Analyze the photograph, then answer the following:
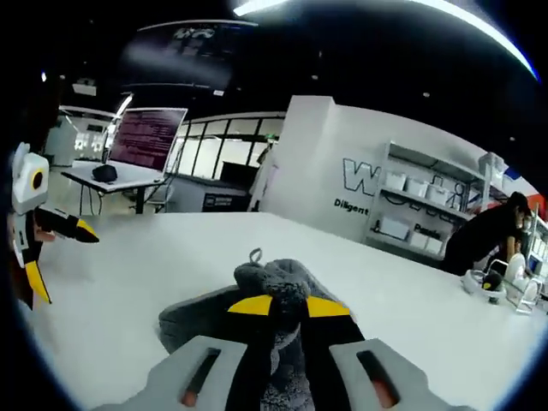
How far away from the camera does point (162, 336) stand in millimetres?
138

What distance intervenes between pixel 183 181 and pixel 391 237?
291.7cm

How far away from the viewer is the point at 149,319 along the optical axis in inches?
6.01

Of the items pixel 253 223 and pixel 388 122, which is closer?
pixel 253 223

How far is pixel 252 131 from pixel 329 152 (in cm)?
212.3

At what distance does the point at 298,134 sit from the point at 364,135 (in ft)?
3.427

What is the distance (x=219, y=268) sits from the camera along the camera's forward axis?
1.163ft

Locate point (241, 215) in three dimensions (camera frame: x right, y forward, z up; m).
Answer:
(-0.225, 0.919, -0.009)

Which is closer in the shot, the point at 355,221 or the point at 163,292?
the point at 163,292

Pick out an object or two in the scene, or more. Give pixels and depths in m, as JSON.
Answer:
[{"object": "counter", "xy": [154, 248], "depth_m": 0.326}, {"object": "grey towel", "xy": [274, 287], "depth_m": 0.109}]

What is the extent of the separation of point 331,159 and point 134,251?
2737mm

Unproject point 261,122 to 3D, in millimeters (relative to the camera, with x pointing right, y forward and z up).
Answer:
(-530, 3760, 2103)

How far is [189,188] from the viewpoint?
2.232 metres

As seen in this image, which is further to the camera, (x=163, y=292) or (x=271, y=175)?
(x=271, y=175)

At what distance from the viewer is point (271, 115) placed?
3597 mm

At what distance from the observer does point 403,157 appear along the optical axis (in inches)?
79.69

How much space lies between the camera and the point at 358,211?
2517 millimetres

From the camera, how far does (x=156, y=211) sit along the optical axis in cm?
211.8
